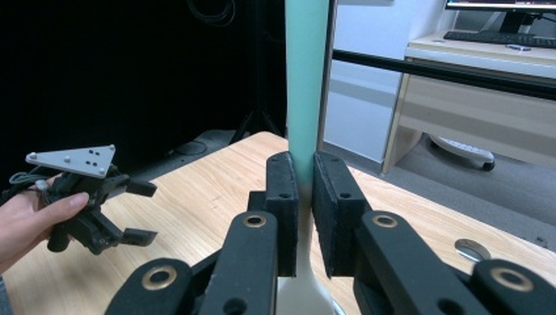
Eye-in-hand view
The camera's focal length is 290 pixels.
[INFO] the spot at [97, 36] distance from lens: 1196 millimeters
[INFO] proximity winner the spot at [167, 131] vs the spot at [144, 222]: the spot at [144, 222]
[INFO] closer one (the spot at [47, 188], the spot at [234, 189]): the spot at [47, 188]
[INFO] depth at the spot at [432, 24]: 1470 millimeters
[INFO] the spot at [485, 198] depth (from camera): 1475 millimeters
